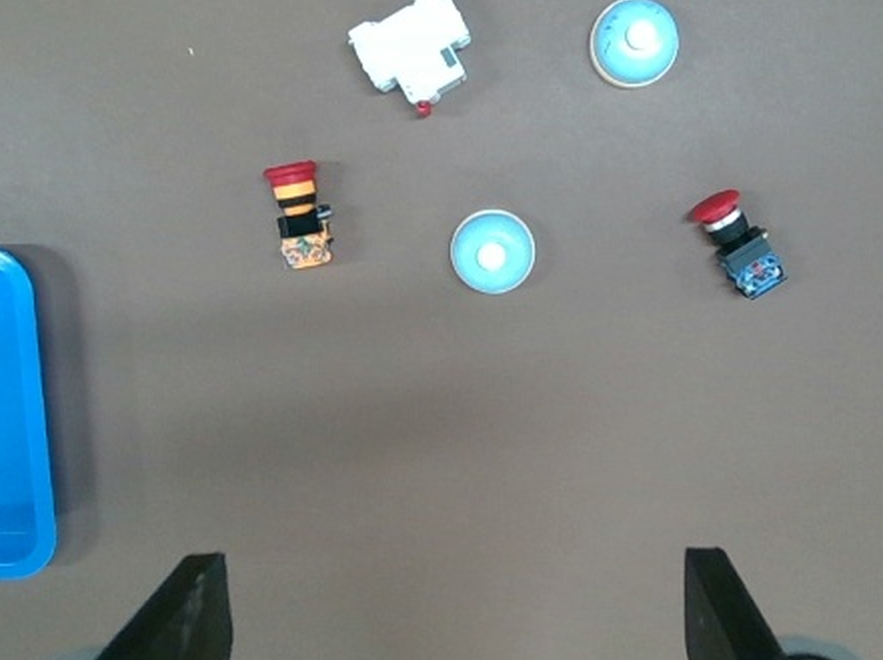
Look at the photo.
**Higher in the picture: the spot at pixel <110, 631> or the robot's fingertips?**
the robot's fingertips

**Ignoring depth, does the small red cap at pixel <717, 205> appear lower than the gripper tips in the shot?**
no

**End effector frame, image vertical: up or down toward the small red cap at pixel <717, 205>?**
up

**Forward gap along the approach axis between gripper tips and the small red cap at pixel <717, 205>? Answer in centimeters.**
40.9 centimetres

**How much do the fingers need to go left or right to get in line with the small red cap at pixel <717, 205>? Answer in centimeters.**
16.8 centimetres to the right

